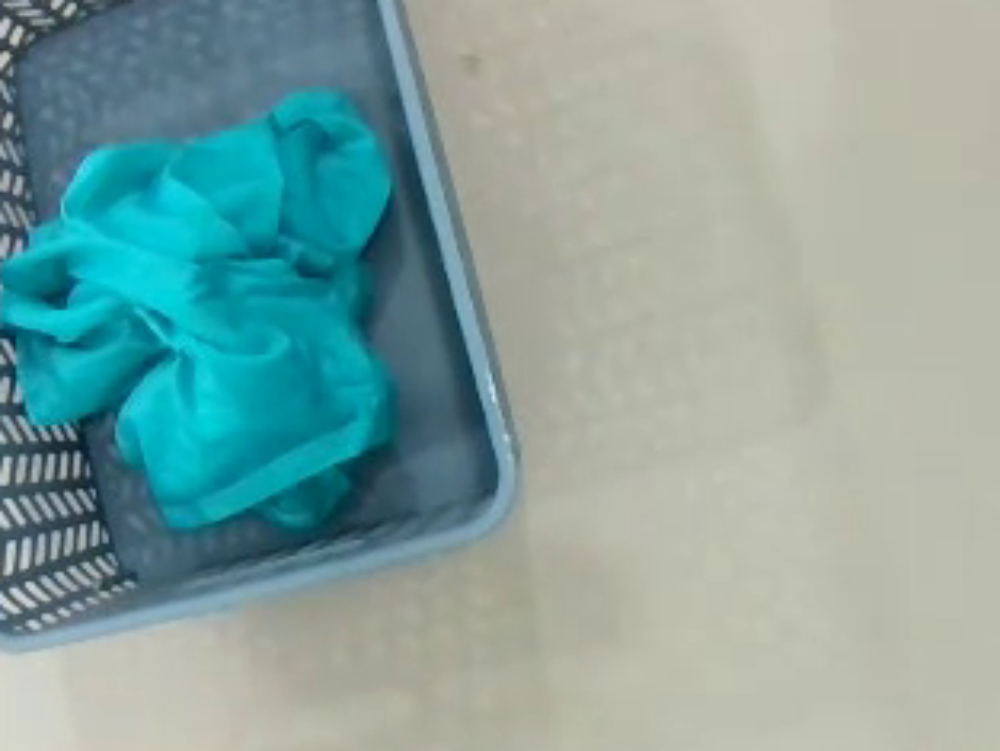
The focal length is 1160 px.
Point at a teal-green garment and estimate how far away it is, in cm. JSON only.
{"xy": [193, 292], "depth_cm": 39.9}
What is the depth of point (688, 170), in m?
0.511
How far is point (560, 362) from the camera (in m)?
0.517
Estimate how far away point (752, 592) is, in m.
0.512
